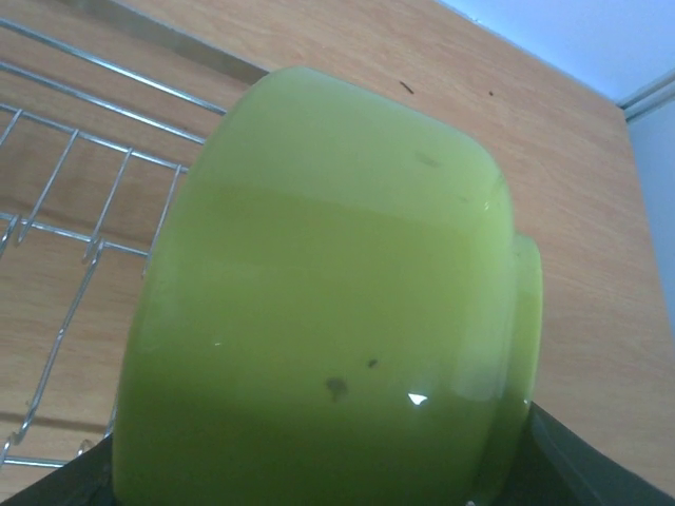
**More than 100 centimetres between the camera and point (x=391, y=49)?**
no

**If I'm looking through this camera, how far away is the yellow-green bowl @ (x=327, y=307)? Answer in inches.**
2.2 inches

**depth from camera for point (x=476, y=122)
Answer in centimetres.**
44.9 centimetres

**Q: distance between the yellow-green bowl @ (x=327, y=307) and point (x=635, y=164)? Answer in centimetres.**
68.2 centimetres

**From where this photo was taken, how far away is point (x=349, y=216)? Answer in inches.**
2.3 inches

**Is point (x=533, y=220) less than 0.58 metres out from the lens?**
yes

